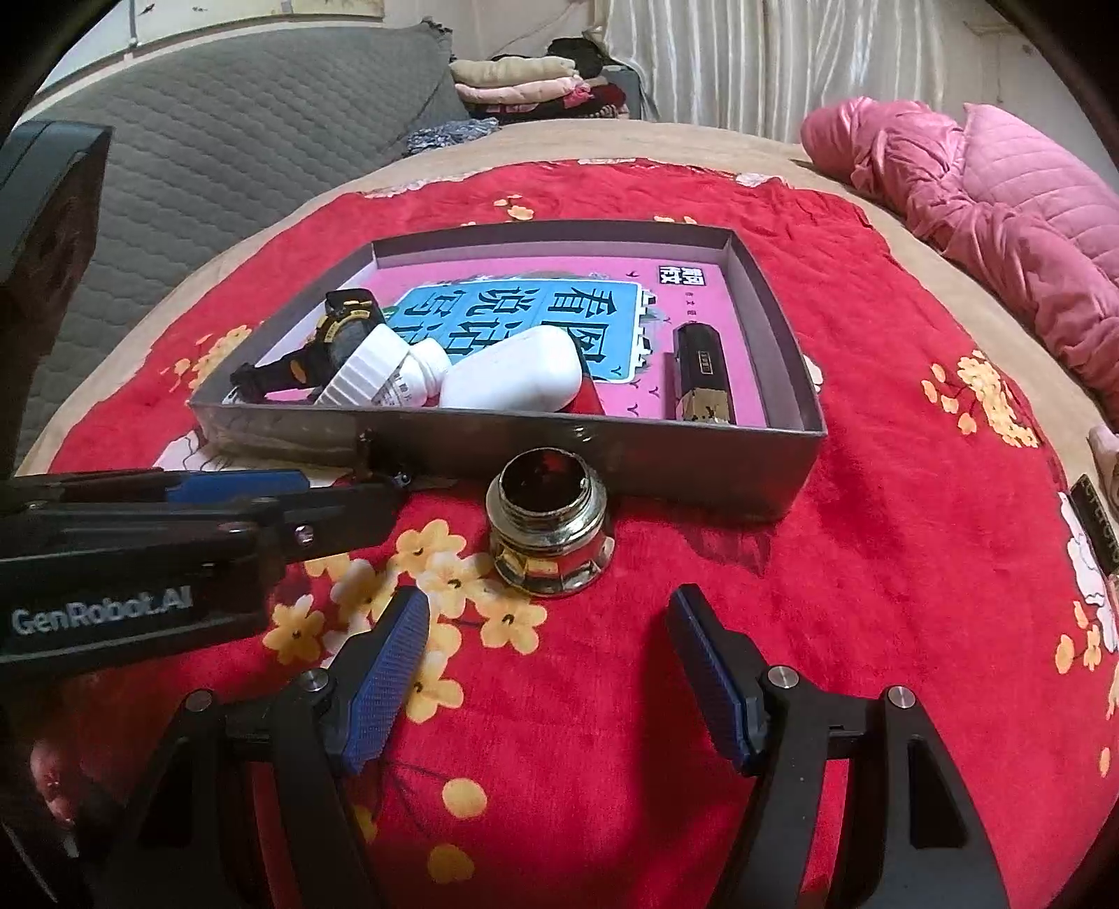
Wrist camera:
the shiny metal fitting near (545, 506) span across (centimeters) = 3.4
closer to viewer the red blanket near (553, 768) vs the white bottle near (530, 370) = red blanket
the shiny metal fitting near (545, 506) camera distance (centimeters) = 12.8
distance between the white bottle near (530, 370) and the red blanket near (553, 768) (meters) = 0.133
